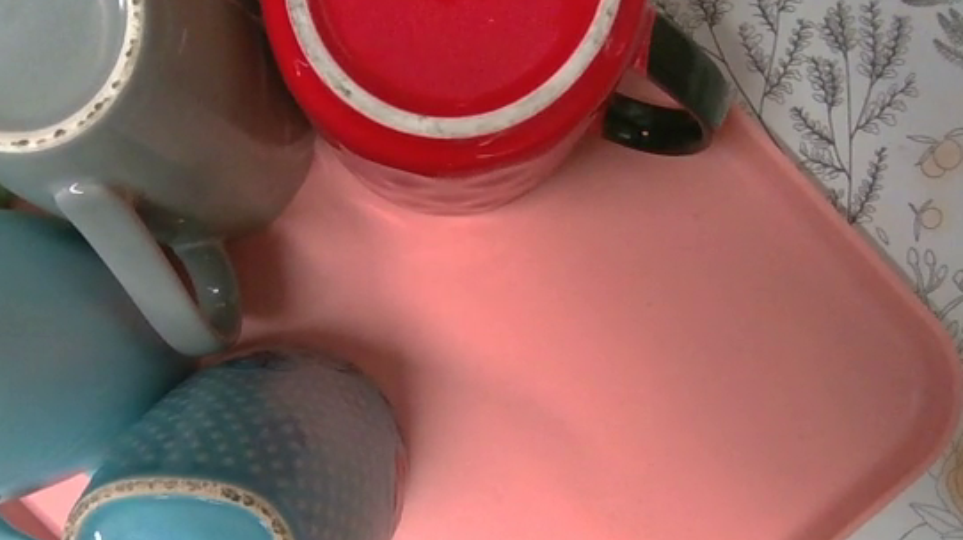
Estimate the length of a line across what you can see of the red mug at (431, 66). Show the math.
Physical size ~ 10.3 cm
Edges: (279, 66), (716, 66)
Size in the image = 716 - 279 = 437 px
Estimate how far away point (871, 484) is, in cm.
22.5
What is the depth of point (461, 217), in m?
0.227
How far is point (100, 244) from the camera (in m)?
0.157
